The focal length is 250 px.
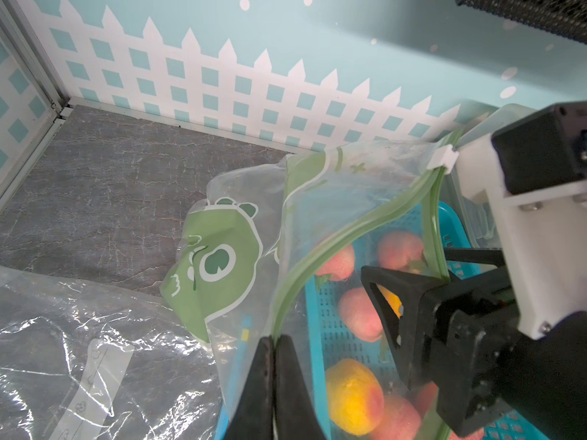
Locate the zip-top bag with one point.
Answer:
(242,244)

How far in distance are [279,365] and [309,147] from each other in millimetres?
524

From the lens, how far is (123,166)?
1.313 ft

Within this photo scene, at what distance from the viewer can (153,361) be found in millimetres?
302

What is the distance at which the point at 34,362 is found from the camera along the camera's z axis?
0.881 ft

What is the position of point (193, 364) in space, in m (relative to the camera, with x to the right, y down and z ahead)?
(-0.130, 0.175, 0.313)

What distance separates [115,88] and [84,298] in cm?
36.4

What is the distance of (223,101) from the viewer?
0.463 m

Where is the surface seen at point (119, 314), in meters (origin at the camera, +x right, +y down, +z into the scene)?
(-0.230, 0.117, 0.311)

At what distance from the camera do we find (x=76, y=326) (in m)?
0.293

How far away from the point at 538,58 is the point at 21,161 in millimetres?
859

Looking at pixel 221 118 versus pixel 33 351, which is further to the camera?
pixel 221 118

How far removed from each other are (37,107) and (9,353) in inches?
15.86

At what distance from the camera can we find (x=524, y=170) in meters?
0.117

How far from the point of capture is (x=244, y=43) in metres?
0.380

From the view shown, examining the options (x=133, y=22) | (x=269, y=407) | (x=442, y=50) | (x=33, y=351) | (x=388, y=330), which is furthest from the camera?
(x=442, y=50)

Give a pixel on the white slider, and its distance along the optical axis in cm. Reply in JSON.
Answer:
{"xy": [443, 160], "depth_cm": 14.0}

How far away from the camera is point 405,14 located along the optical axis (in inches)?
14.01

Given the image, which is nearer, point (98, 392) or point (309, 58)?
point (98, 392)
